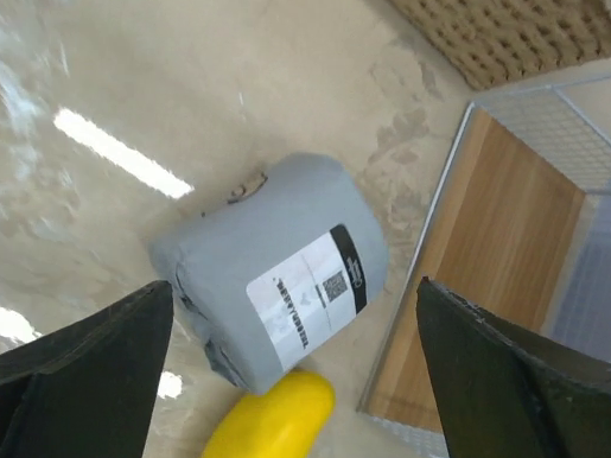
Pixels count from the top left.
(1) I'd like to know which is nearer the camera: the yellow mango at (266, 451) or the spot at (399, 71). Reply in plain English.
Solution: Between the yellow mango at (266, 451) and the spot at (399, 71), the one closer to the camera is the yellow mango at (266, 451).
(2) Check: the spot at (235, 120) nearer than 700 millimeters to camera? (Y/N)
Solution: Y
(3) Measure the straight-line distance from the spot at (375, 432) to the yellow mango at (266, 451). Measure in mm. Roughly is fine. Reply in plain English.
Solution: Measured point to point, the spot at (375, 432) and the yellow mango at (266, 451) are 143 millimeters apart.
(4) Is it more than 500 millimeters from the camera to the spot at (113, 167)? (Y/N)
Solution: N
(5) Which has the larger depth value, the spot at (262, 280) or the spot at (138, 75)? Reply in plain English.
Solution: When the spot at (262, 280) and the spot at (138, 75) are compared by camera distance, the farther is the spot at (138, 75).
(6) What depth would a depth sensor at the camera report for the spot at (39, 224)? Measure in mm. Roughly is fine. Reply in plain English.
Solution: The range from the camera to the spot at (39, 224) is 277 millimeters.
